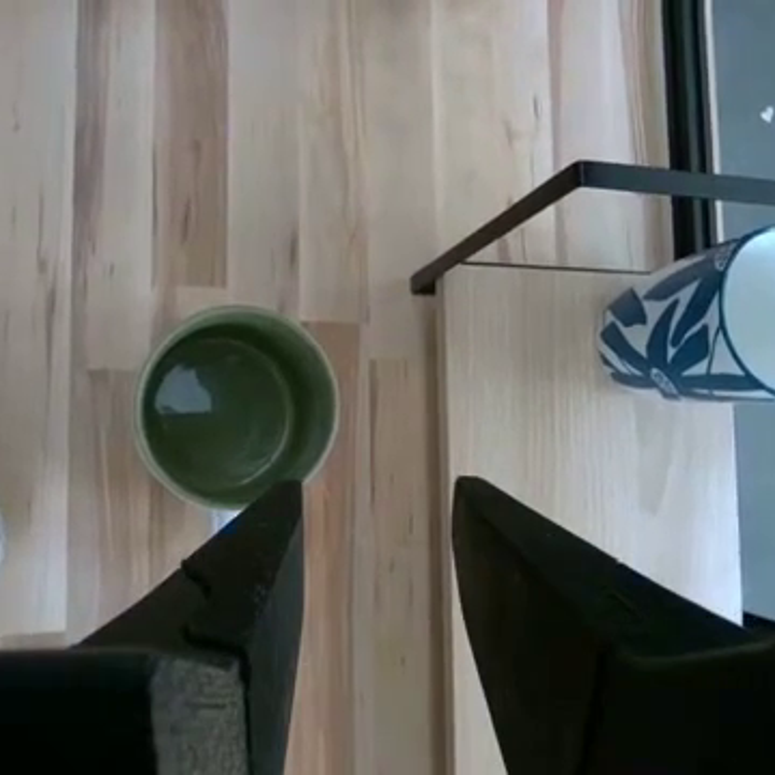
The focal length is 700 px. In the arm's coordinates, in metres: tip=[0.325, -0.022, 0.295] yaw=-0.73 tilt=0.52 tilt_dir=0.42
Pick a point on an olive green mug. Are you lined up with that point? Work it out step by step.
Olive green mug: at (235, 405)
Going straight down, the gripper lands at: (217, 480)
Error right in the image ≈ 0.010 m
Error up in the image ≈ 0.043 m
Image right, in the arm's axes = (cos(yaw), sin(yaw)) = (cos(-0.73), sin(-0.73)) = (0.745, -0.667)
Image up, in the arm's axes = (-sin(yaw), cos(yaw)) = (0.667, 0.745)
Move = error right × image right + error up × image up = 0.010 × (0.745, -0.667) + 0.043 × (0.667, 0.745) = (0.036, 0.025) m
Target = tip + move = (0.325, -0.022) + (0.036, 0.025) = (0.361, 0.003) m
Length of the move = √(0.036² + 0.025²) = 0.044 m
Lined up (within 0.02 m)? 0.044 ≥ 0.02, so no
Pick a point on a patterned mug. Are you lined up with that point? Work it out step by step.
Patterned mug: at (733, 330)
Going straight down, the gripper lands at: (217, 480)
Error right in the image ≈ 0.218 m
Error up in the image ≈ 0.069 m
Image right, in the arm's axes = (cos(yaw), sin(yaw)) = (cos(-0.73), sin(-0.73)) = (0.745, -0.667)
Image up, in the arm's axes = (-sin(yaw), cos(yaw)) = (0.667, 0.745)
Move = error right × image right + error up × image up = 0.218 × (0.745, -0.667) + 0.069 × (0.667, 0.745) = (0.208, -0.094) m
Target = tip + move = (0.325, -0.022) + (0.208, -0.094) = (0.533, -0.116) m
Length of the move = √(0.208² + (-0.094)²) = 0.228 m
Lined up (within 0.02 m)? 0.228 ≥ 0.02, so no
